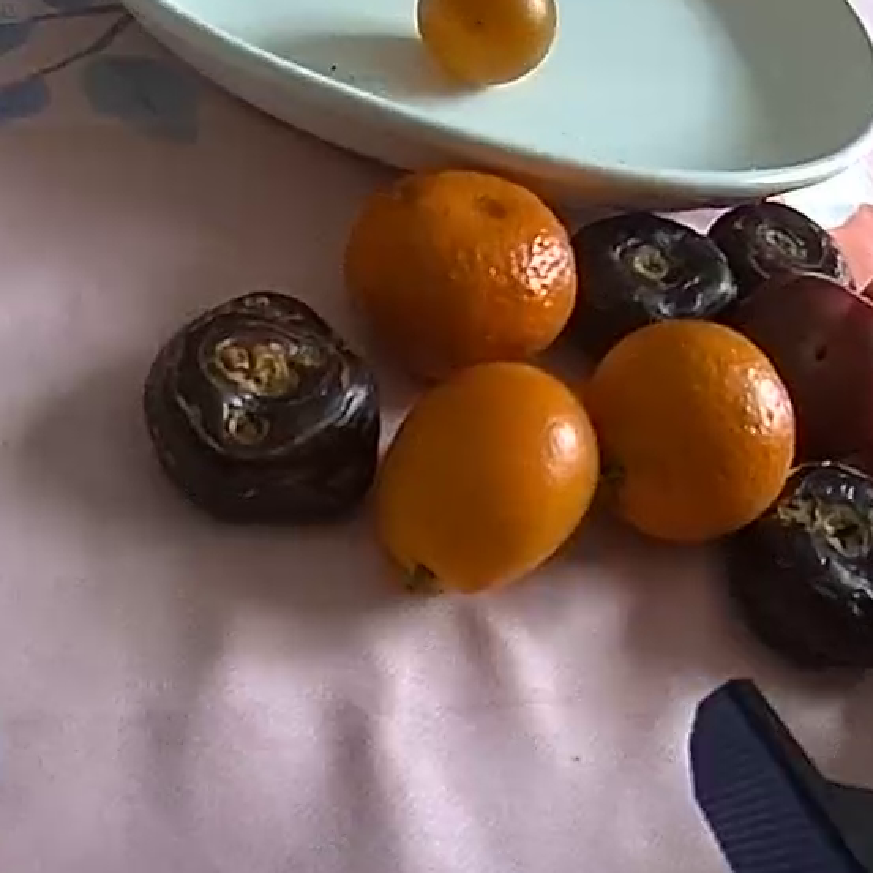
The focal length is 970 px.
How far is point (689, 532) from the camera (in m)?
0.165
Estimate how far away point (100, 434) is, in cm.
17.4
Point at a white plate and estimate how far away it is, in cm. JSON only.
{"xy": [708, 71], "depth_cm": 27.8}
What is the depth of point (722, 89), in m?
0.273
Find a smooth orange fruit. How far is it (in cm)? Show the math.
Location: (488, 477)
Edge pixels: (378, 530), (589, 424)
Span in pixels = √((589 - 378)² + (530 - 424)²) = 236 px
Physical span ≈ 3.8 cm
Distance from the camera = focal length × physical span / span in pixels = 970 × 3.8 / 236 = 15.6 cm
